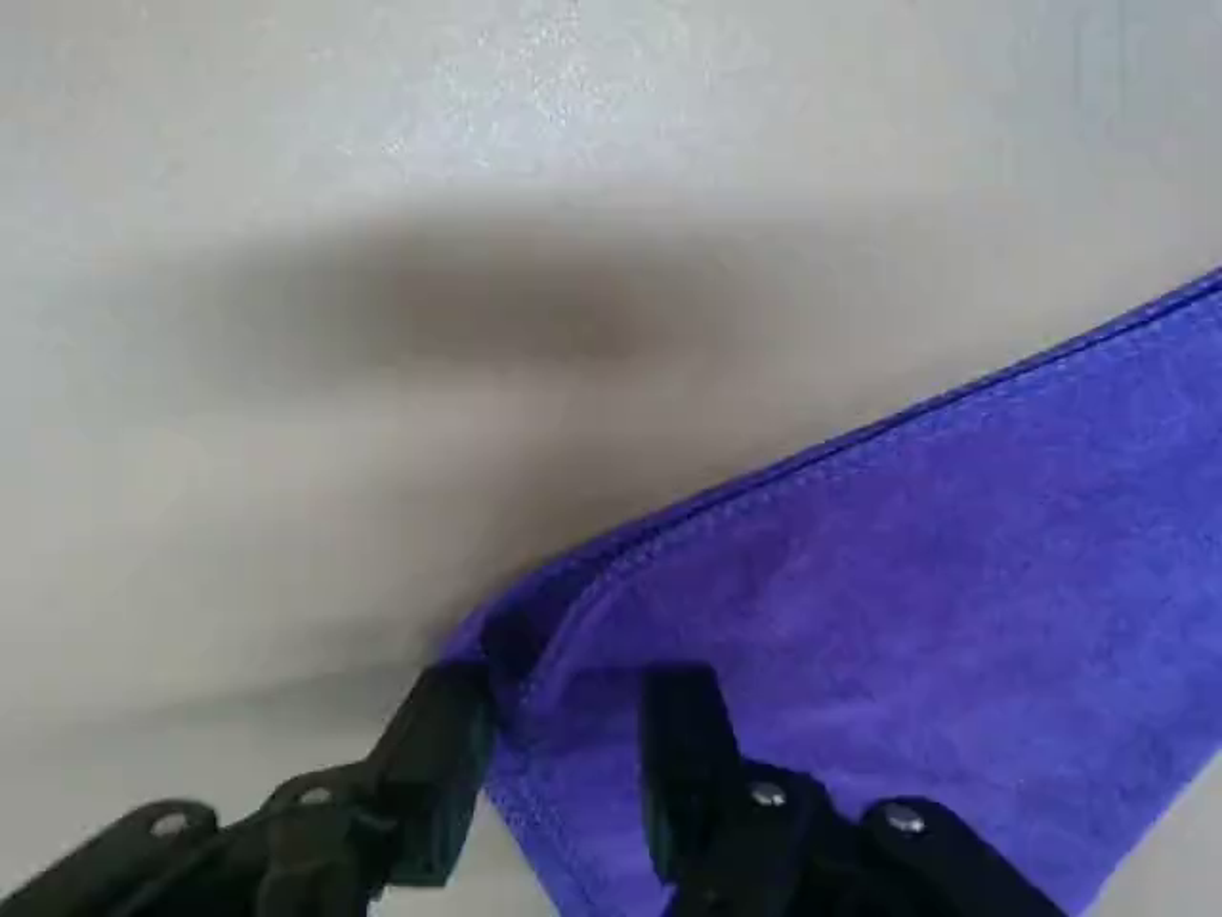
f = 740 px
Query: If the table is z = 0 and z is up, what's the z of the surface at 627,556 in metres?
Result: 0.000 metres.
